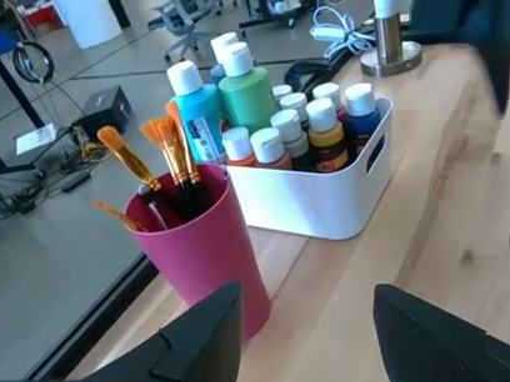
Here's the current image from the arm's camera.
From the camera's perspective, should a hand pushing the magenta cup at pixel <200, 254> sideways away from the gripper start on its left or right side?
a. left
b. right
b. right
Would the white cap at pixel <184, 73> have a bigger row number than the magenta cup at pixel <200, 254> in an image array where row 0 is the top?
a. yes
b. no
b. no
